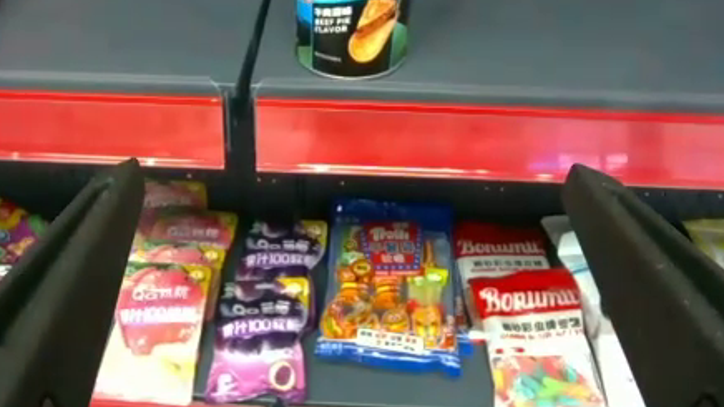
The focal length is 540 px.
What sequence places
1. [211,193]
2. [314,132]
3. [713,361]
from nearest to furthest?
[713,361] < [314,132] < [211,193]

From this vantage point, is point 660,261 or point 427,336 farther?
point 427,336

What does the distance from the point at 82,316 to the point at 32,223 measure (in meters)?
0.75

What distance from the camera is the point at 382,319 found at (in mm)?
623

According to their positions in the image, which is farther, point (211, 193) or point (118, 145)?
point (211, 193)

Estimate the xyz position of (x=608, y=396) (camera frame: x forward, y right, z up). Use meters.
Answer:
(0.615, 0.265, -0.209)

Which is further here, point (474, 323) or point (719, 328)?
point (474, 323)

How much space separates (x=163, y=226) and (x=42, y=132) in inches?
16.74

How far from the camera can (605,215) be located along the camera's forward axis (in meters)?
0.12

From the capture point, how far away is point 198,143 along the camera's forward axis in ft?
0.97

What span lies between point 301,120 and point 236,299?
1.334 ft

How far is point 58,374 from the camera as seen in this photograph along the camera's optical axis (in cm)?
7.9

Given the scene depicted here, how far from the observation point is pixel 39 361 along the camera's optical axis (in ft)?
0.24

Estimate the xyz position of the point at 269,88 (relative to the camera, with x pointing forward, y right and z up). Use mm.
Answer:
(292, -51, 62)

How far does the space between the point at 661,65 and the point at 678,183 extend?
7.2 cm

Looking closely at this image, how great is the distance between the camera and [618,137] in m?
0.30

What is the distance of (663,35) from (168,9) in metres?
0.32

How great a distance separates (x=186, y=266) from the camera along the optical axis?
0.64 meters

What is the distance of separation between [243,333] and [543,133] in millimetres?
434

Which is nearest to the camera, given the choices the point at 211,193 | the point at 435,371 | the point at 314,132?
the point at 314,132

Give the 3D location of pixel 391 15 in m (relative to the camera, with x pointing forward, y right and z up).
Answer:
(0.284, 0.014, 0.096)

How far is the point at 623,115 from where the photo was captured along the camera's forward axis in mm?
298

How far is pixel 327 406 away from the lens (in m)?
0.58
